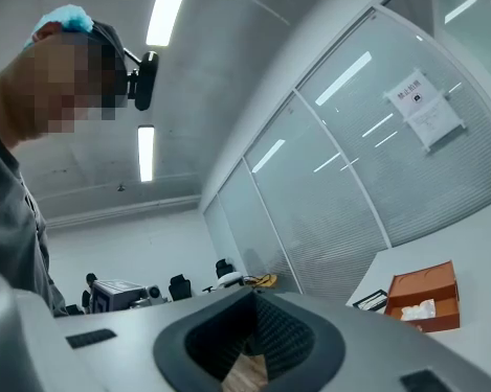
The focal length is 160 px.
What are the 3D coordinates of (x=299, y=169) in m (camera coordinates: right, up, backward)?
(0.516, 0.259, -1.477)

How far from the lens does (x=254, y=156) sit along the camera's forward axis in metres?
1.993

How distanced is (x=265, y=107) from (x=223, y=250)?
2.639m

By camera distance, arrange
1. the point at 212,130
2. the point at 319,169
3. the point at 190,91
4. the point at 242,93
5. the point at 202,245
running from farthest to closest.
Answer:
the point at 202,245, the point at 212,130, the point at 190,91, the point at 242,93, the point at 319,169

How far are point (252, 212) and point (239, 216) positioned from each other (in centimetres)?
37.5

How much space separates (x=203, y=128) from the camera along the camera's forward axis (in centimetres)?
284.7

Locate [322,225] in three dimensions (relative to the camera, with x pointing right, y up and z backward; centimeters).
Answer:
(70.0, -26.4, -133.4)

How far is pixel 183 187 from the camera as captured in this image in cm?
370.4

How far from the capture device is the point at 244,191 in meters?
2.252

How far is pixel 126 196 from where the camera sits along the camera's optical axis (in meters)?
3.179

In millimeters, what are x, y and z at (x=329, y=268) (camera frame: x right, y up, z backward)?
(797, -683, -1296)

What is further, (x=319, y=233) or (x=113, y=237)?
(x=113, y=237)

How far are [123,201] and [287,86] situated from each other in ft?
12.806

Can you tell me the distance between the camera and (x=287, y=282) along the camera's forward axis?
1755 mm

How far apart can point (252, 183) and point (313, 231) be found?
99.8cm

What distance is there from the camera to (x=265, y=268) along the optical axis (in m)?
2.076

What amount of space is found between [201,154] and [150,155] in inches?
52.61

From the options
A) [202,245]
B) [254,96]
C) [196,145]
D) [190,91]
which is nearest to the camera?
[254,96]

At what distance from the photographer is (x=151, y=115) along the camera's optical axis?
7.544 feet

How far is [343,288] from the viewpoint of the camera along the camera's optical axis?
1169 millimetres

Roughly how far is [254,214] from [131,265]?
9.300ft

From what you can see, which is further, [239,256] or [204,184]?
[204,184]

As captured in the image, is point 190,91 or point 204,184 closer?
point 190,91
